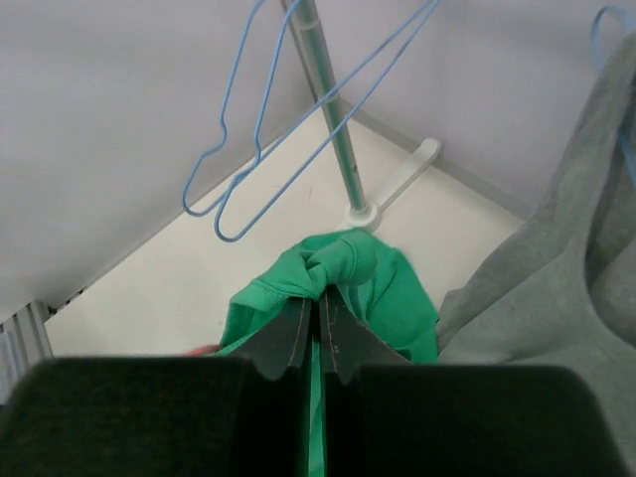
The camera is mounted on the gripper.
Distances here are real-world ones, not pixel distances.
Calculate the distance from point (426, 249) to point (23, 208). No need to be exact.
Answer: The Euclidean distance from point (426, 249) to point (23, 208) measures 66 centimeters.
What's the distance to the knotted green fabric seen at (350, 260) from the camera position? No need to be exact.
Answer: Relative to the camera, the knotted green fabric seen at (350, 260) sits at a depth of 13 centimeters.
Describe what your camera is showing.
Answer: Your dark gripper is at a bunched green fabric, with blue hangers and a metal pole beyond it, a grey cloth on the right, and a pale floor and walls behind.
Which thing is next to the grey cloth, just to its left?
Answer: The green fabric is next to the grey cloth, on its left.
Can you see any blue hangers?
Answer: Yes, there are blue hangers in view.
